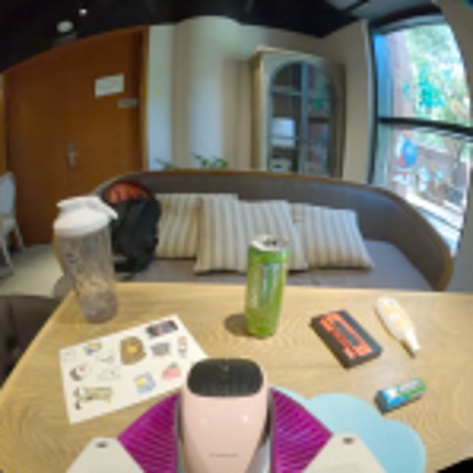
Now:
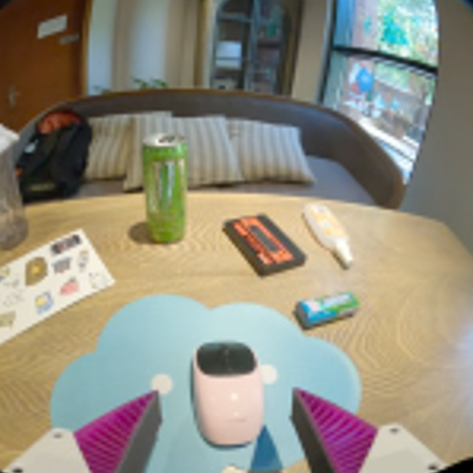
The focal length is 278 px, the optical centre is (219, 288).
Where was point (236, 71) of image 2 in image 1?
[290, 150]
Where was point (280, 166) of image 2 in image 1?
[342, 252]
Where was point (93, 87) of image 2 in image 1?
[155, 159]
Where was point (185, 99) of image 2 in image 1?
[249, 183]
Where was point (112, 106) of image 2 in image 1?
[179, 183]
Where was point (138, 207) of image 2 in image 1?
[229, 299]
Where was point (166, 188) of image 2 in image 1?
[269, 289]
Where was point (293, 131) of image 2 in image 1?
[351, 215]
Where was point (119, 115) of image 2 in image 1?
[186, 194]
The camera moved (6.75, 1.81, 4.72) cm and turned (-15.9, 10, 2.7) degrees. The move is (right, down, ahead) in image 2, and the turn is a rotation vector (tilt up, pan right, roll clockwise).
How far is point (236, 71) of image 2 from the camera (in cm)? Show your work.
Same point in image 1: (290, 150)
Lens distortion: too large to triangulate
Depth ≈ 190.8 cm
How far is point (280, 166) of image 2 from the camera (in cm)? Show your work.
Same point in image 1: (342, 252)
Lens distortion: too large to triangulate
Depth ≈ 106.2 cm
